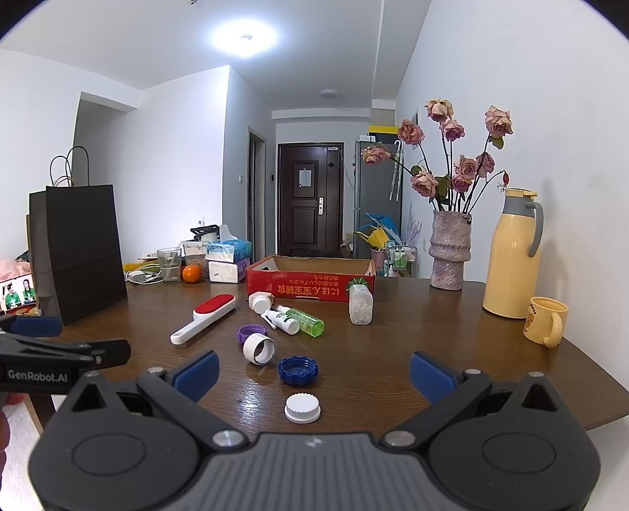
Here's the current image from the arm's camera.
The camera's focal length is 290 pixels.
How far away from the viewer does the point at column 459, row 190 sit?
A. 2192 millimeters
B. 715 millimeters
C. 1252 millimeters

B

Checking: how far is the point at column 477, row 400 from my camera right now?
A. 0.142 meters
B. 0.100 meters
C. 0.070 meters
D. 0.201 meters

C

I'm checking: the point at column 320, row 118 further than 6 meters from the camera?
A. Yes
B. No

B

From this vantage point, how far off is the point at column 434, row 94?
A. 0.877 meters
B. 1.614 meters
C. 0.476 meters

B

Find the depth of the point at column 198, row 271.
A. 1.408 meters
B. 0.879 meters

B

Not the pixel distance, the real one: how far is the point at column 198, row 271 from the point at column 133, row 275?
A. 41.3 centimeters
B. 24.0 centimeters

B

